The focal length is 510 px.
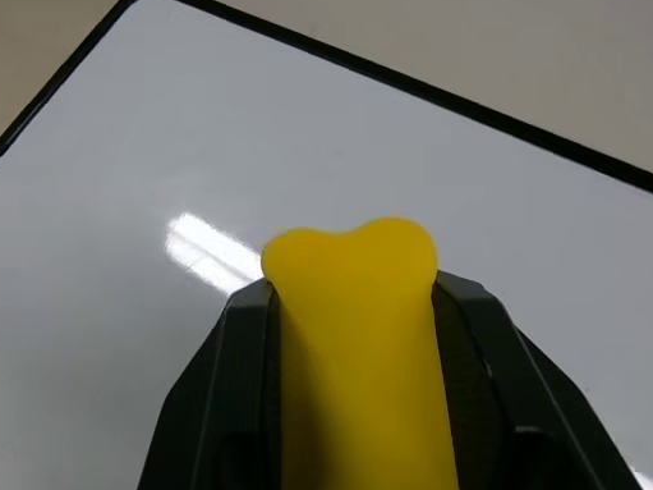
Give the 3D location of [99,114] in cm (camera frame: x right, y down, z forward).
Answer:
(-6.5, -3.7, 14.0)

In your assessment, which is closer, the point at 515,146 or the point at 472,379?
the point at 472,379

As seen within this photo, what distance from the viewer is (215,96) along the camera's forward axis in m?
0.14

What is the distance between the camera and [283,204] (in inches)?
4.99

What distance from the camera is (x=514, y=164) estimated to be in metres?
0.12

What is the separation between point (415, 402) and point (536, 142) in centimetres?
7.3

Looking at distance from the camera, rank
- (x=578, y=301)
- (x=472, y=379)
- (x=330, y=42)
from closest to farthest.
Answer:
(x=472, y=379), (x=578, y=301), (x=330, y=42)

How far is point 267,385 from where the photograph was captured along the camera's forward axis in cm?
6.8

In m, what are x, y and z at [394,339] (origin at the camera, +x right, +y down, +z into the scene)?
(0.012, 0.017, 0.090)

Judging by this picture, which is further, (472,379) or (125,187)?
(125,187)

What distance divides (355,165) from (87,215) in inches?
2.81

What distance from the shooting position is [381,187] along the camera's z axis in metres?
0.12

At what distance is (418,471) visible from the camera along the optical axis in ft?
0.27

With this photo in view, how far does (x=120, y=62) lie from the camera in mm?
145

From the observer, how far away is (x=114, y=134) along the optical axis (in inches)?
5.40

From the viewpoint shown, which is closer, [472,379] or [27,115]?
[472,379]

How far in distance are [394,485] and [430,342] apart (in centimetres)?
2.4

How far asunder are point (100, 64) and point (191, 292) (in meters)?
0.08

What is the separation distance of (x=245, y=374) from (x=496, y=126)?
0.302 ft

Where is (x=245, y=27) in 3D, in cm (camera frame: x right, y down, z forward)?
(-2.3, -6.3, 14.5)

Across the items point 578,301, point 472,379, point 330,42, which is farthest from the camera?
point 330,42

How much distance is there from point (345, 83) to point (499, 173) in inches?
1.82

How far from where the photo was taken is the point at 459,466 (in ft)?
0.25
